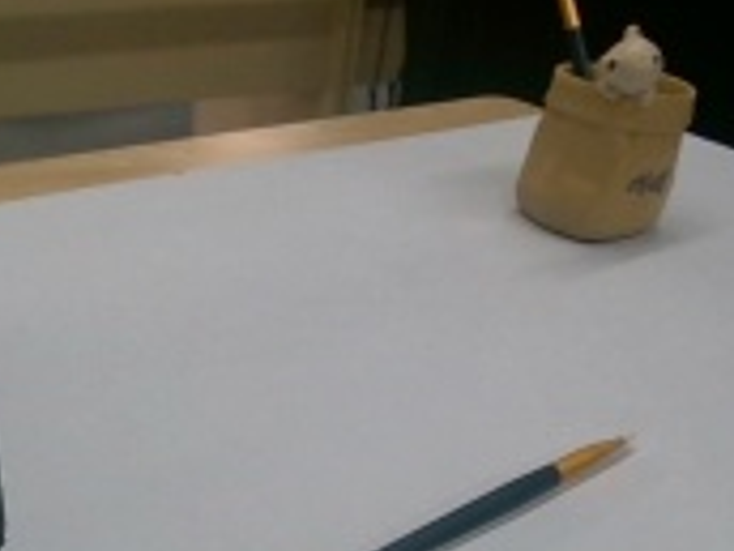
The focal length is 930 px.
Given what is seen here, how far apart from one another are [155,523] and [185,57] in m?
1.680

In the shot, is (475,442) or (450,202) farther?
(450,202)

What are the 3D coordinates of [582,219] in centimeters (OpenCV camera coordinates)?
(11.0, -2.8, 48.0)

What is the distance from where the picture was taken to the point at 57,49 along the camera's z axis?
1669 millimetres

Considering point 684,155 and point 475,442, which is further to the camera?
point 684,155

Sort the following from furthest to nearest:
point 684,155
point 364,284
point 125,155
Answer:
point 684,155
point 125,155
point 364,284

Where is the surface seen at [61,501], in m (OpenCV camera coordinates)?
(-0.087, 0.065, 0.260)

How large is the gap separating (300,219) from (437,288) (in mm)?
90

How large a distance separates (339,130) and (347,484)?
0.425m

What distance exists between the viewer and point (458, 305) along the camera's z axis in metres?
0.405

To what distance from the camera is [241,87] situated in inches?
76.97

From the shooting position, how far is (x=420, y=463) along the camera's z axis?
0.298 meters

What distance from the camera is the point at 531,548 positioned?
0.266 metres

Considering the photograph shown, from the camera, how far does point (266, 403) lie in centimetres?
31.8

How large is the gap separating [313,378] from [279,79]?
173.3 cm

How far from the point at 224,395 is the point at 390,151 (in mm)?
297

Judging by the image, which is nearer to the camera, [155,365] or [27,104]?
[155,365]

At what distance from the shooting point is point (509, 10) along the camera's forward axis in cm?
155.9

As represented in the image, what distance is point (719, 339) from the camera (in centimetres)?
40.7

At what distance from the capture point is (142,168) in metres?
0.563

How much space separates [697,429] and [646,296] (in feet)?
0.362

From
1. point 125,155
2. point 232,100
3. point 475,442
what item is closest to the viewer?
point 475,442

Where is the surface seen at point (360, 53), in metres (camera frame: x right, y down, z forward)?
(-0.015, -0.479, 2.062)
